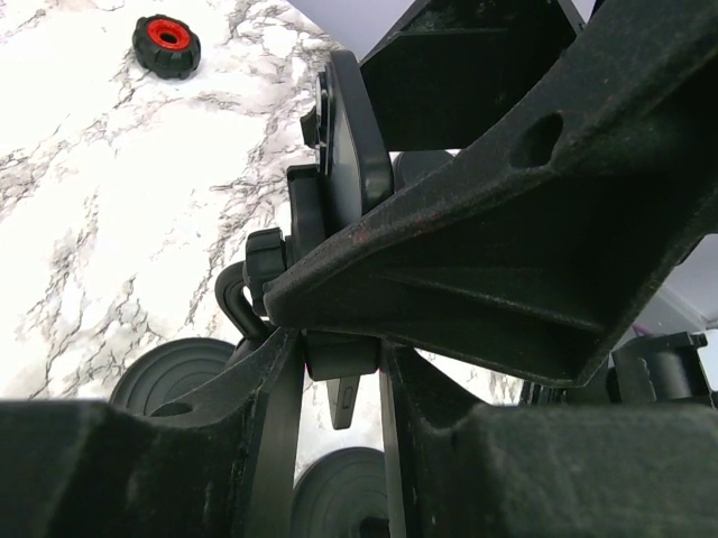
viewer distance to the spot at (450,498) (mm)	50
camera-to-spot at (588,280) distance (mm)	90
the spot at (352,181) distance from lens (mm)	106
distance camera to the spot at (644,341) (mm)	376
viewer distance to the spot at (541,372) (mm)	103
